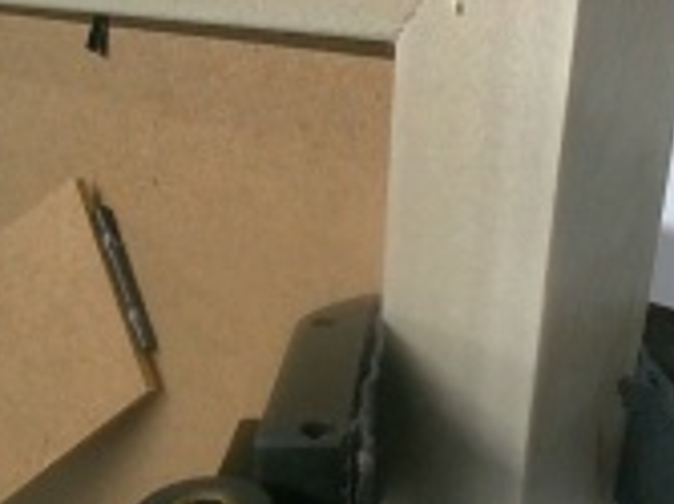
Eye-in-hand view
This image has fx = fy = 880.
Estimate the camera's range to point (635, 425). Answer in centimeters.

8.9 centimeters.

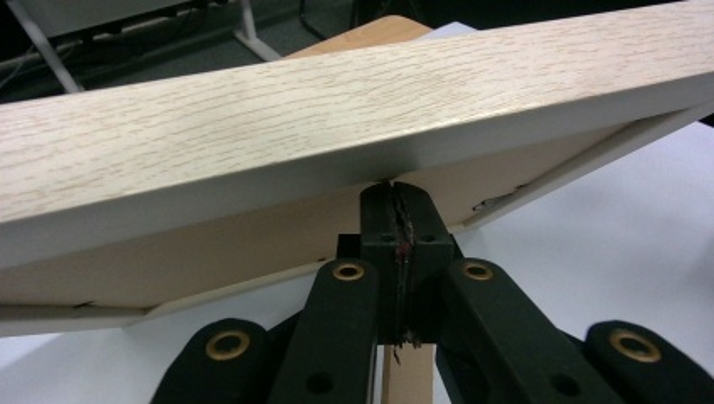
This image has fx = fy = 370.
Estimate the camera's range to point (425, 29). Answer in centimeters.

51.9 centimeters.

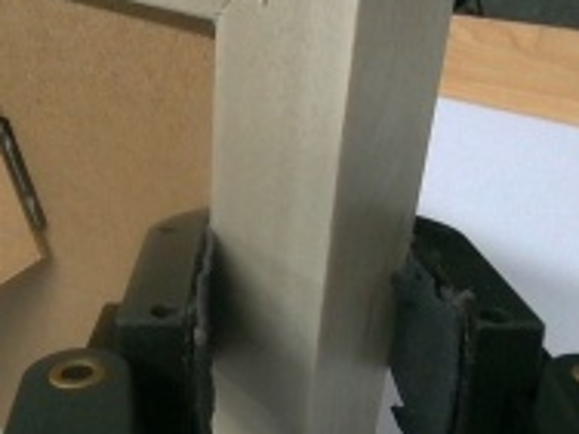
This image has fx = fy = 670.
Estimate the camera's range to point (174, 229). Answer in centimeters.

9.5 centimeters.

